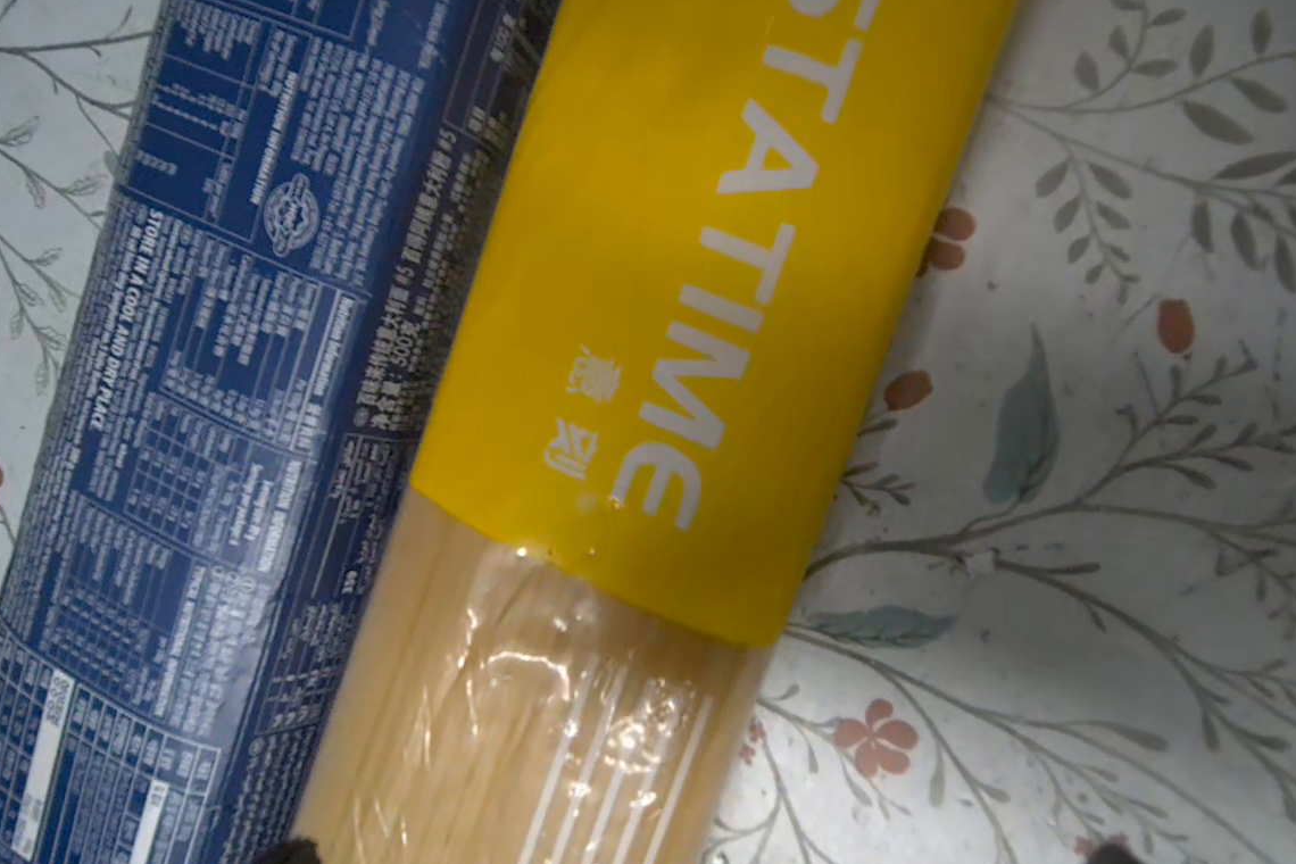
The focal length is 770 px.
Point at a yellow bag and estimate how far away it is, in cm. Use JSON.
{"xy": [711, 262], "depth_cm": 13.3}
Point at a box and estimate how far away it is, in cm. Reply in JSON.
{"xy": [213, 381], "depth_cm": 15.0}
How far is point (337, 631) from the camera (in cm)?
16.8
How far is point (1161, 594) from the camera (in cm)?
14.3
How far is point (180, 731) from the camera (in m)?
0.156
